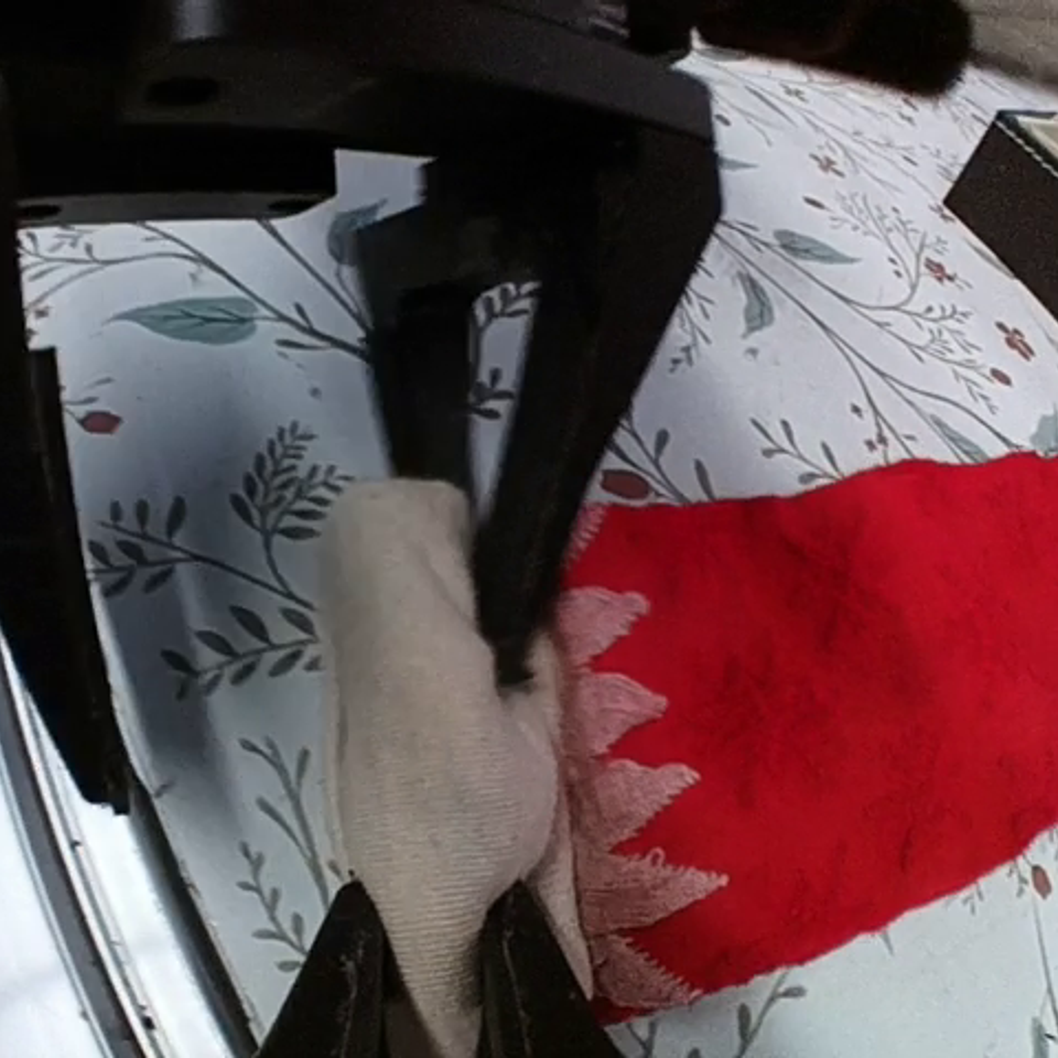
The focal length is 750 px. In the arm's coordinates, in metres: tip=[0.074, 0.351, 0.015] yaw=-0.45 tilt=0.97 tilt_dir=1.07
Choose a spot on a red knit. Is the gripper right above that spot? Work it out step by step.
Red knit: at (882, 651)
Where the gripper would land: (429, 908)
Offset right in the picture ~ 0.084 m
Offset up in the picture ~ 0.036 m
Picture right, in the arm's axes = (cos(yaw), sin(yaw)) = (cos(-0.45), sin(-0.45)) = (0.900, -0.435)
Picture up, in the arm's axes = (-sin(yaw), cos(yaw)) = (0.435, 0.900)
Move = offset right * picture right + offset up * picture up = 0.084 * (0.900, -0.435) + 0.036 * (0.435, 0.900) = (0.091, -0.004) m
New position = tip + move = (0.074, 0.351) + (0.091, -0.004) = (0.165, 0.347) m
Distance to move = sqrt(0.091**2 + (-0.004)**2) = 0.091 m
Lined up (within 0.02 m)? 0.091 >= 0.02, so no
